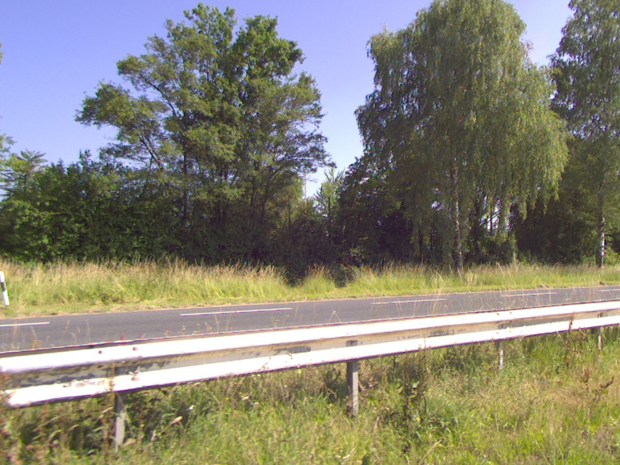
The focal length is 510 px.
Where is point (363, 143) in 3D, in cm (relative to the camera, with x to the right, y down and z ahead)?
(299, -477, 2849)

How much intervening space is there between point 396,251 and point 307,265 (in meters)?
8.06

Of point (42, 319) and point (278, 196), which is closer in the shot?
point (42, 319)

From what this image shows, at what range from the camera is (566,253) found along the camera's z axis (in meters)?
43.6

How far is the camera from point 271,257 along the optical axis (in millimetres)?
28717

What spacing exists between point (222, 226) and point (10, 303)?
13.9 m

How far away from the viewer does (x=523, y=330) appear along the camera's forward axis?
18.5 feet

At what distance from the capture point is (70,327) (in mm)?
13117

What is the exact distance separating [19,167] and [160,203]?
8427 mm

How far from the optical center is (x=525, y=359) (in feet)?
19.8

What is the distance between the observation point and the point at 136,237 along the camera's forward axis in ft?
81.8

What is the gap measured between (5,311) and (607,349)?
15113 mm

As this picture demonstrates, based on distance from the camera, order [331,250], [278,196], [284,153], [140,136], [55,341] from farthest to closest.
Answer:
[331,250]
[278,196]
[284,153]
[140,136]
[55,341]

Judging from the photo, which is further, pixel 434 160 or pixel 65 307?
pixel 434 160

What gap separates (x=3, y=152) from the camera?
24582mm

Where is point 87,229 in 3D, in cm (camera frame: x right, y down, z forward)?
(-1019, -13, 2366)

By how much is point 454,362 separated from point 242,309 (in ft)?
35.6

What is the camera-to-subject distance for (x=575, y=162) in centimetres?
3451

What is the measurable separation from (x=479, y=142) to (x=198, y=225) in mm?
15143

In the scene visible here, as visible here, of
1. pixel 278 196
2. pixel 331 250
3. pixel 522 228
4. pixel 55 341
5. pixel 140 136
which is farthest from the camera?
pixel 522 228

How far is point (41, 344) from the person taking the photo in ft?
33.5

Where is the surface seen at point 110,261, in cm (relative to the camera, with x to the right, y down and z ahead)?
(-931, 132, 2406)

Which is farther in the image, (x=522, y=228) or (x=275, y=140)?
(x=522, y=228)
